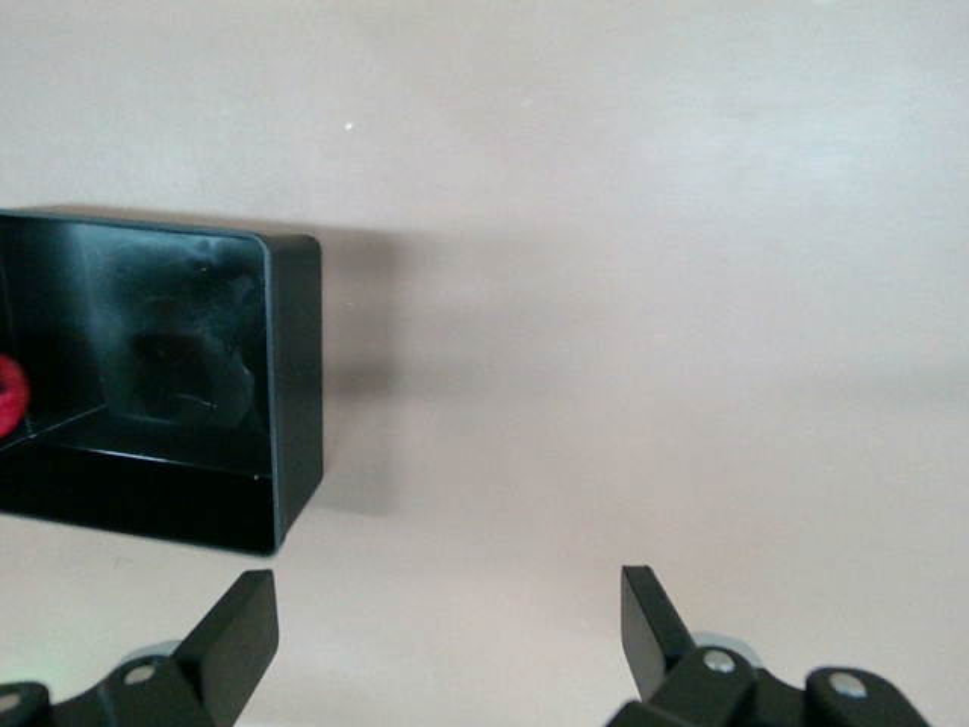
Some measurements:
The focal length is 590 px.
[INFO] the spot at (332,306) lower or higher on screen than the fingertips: Higher.
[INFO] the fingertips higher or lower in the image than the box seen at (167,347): Lower.
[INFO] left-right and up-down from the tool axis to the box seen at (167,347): 264 millimeters left, then 36 millimeters up.
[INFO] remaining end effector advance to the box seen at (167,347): 350 millimeters.
